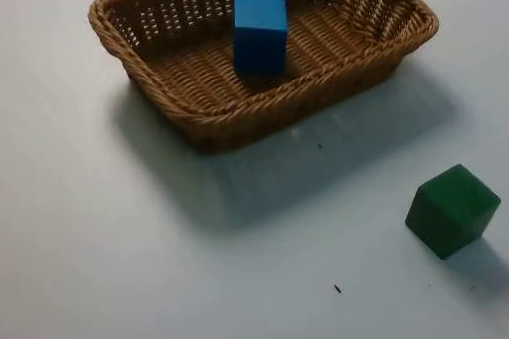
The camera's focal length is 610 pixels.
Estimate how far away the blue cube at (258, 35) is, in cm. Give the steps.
Actual size: about 5.0 cm
Opposite edges: (233, 35), (287, 35)
Apparent size = 287 - 233 = 54 px
Depth = focal length * actual size / apparent size = 610 * 5.0 / 54 = 56.5 cm
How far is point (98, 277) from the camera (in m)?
0.472
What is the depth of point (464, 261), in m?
0.521
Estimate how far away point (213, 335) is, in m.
0.455
